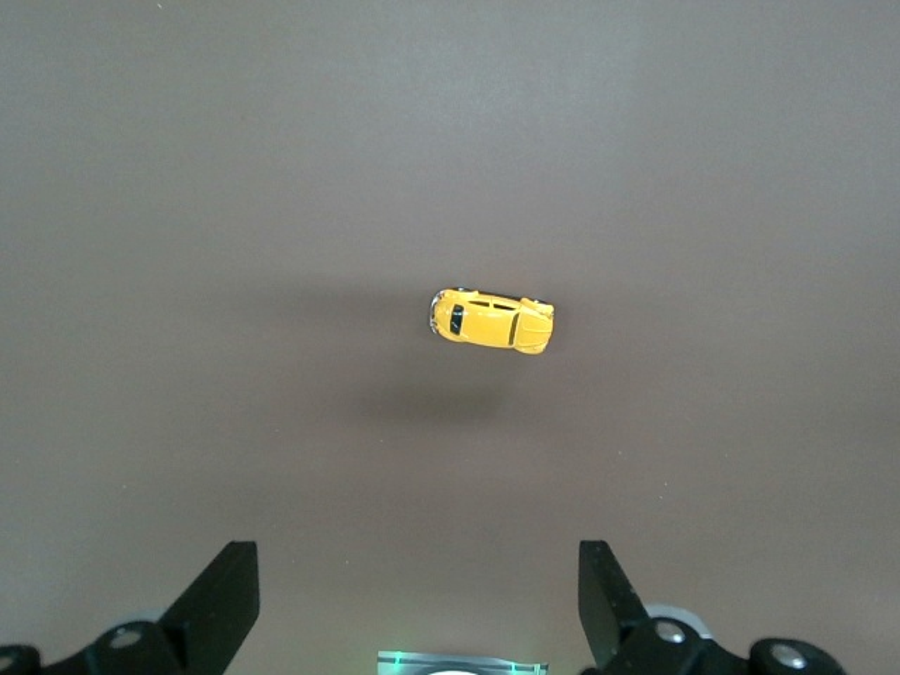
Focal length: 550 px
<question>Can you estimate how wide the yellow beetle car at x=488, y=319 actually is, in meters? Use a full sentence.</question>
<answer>The estimated width of the yellow beetle car at x=488, y=319 is 0.046m.</answer>
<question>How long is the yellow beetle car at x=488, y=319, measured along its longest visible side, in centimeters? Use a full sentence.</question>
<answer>Taking its longest dimension, the yellow beetle car at x=488, y=319 measures about 10.9cm.</answer>
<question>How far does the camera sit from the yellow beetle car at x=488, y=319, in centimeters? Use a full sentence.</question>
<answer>The yellow beetle car at x=488, y=319 sits 46.3cm from the camera.</answer>
